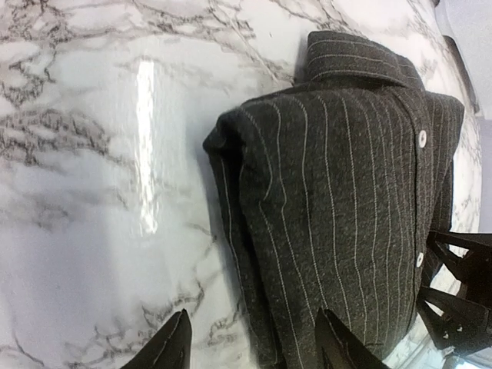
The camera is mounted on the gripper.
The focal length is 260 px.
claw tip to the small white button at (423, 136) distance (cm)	14.7
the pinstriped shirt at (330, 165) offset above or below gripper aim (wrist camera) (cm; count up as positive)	+5.1
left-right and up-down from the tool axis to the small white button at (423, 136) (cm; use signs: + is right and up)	(+10.9, +6.0)
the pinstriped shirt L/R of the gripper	right
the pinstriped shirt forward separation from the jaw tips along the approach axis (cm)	4.1
